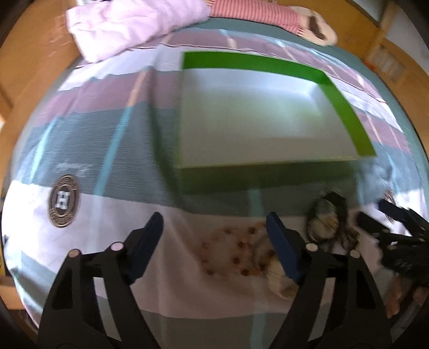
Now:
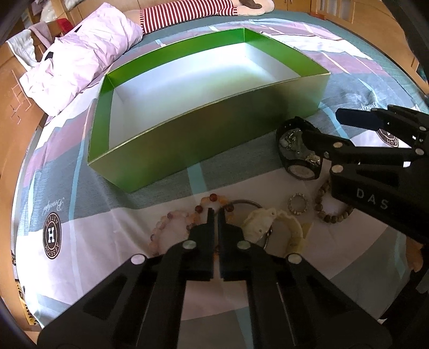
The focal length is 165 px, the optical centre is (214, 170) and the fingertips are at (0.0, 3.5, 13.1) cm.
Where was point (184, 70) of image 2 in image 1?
[254, 83]
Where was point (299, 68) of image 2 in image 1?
[354, 137]
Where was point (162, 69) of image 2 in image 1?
[235, 73]
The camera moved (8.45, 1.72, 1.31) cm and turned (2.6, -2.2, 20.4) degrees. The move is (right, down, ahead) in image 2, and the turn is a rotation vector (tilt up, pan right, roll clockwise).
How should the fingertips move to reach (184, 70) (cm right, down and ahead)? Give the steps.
Same point in image 1: (254, 83)
Lens distortion: too large to triangulate
Depth ≈ 26.0 cm
Right of the camera ≈ -5.5 cm
Down from the camera ≈ -18.5 cm
Offset = (right, down, depth) − fingertips = (-5.5, -18.5, 26.0) − (0.0, 3.5, 13.1) = (-5.5, -22.0, 12.9) cm
Between the fingers? no
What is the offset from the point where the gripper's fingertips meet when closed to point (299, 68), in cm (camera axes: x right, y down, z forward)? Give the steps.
Same point in image 1: (354, 137)
Lens distortion: too large to triangulate
Depth ≈ 17.4 cm
Right of the camera ≈ 11.8 cm
Down from the camera ≈ -14.2 cm
Offset = (right, down, depth) − fingertips = (11.8, -14.2, 17.4) − (0.0, 3.5, 13.1) = (11.8, -17.7, 4.3) cm
Between the fingers? no
